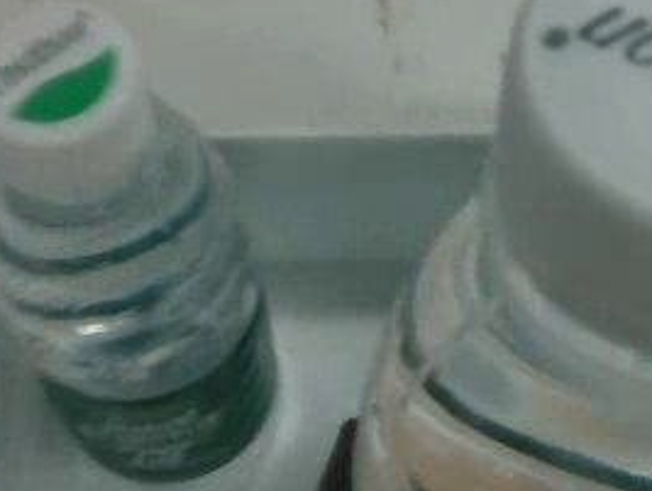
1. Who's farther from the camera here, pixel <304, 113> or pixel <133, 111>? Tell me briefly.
For pixel <304, 113> versus pixel <133, 111>, the deeper object is pixel <304, 113>.
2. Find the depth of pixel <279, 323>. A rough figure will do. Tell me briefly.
The distance between the lens and pixel <279, 323> is 45 cm.
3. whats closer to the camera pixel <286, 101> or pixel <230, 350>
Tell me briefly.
Between pixel <286, 101> and pixel <230, 350>, the one that comes first in depth is pixel <230, 350>.
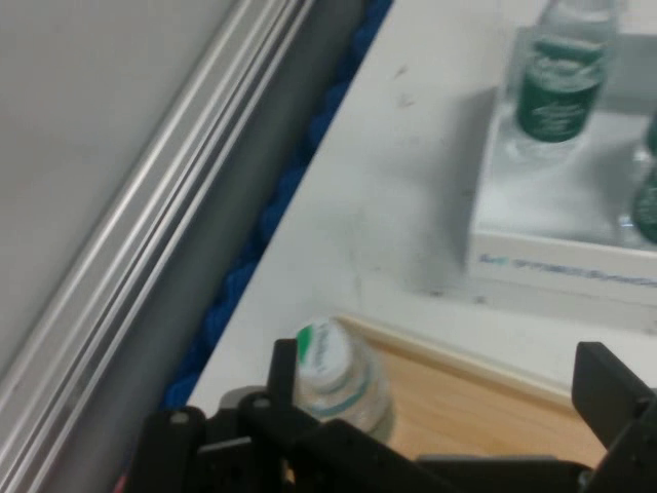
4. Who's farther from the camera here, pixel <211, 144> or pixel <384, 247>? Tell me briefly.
For pixel <211, 144> versus pixel <384, 247>, the deeper object is pixel <211, 144>.
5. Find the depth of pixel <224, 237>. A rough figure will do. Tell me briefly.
The distance between the lens and pixel <224, 237> is 78 cm.
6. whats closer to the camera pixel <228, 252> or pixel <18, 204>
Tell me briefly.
Between pixel <228, 252> and pixel <18, 204>, the one that comes first in depth is pixel <18, 204>.
